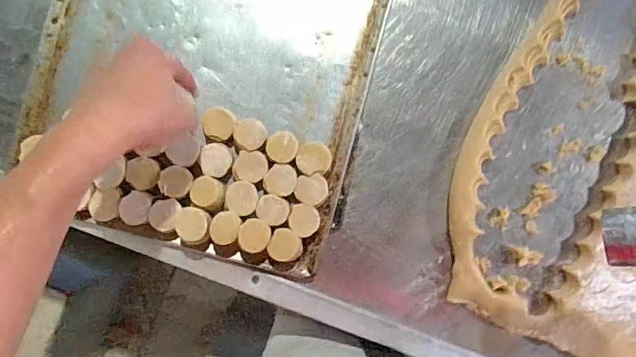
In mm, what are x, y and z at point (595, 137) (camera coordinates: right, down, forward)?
(314, -47, 493)

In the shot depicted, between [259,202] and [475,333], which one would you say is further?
[475,333]

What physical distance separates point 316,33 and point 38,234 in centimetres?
32.5

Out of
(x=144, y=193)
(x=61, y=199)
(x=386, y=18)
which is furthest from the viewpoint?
(x=386, y=18)

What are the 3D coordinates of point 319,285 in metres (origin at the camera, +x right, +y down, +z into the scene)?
(0.001, 0.117, 0.477)

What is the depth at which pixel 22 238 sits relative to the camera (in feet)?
0.90

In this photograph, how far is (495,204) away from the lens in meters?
0.49

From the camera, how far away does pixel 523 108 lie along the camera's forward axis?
1.611 ft

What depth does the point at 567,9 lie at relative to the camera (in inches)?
18.74

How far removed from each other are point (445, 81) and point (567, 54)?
14.4 centimetres

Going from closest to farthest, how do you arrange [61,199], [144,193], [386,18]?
[61,199] < [144,193] < [386,18]

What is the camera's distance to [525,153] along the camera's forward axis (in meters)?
0.49

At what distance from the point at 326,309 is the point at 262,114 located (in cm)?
22.5

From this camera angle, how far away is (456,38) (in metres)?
0.49

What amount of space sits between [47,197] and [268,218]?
0.20m

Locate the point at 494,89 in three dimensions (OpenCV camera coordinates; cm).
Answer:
(19.2, -9.7, 47.6)

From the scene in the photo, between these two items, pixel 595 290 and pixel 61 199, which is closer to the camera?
pixel 61 199

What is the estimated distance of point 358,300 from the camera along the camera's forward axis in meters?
0.48

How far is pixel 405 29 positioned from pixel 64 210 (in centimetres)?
38.0

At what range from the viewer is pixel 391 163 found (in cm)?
48.4

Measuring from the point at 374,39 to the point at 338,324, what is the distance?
0.31 meters

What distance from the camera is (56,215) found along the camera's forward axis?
0.948 feet

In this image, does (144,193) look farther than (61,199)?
Yes
